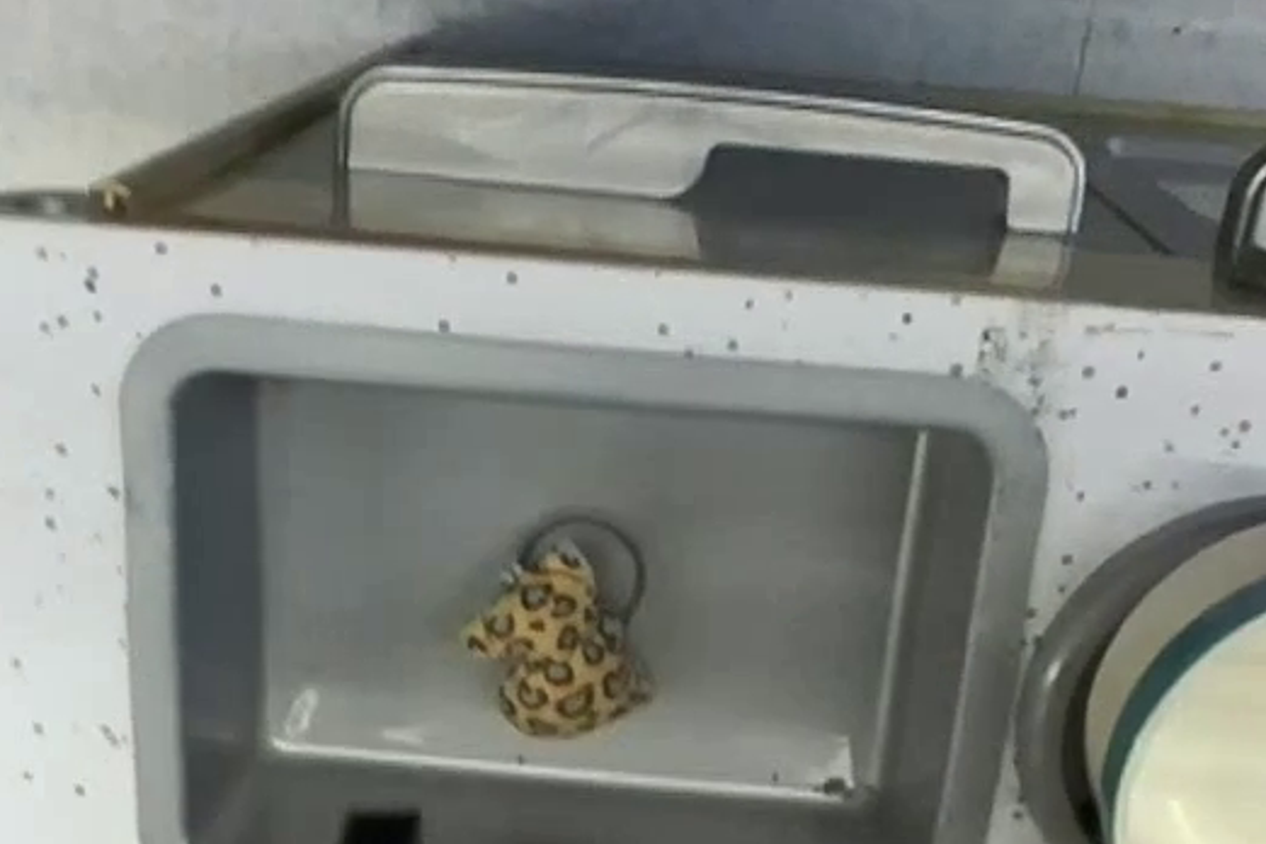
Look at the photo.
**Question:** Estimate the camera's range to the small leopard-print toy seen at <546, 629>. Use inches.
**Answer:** 24

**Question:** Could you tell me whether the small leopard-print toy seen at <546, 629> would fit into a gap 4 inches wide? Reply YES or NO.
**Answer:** YES.

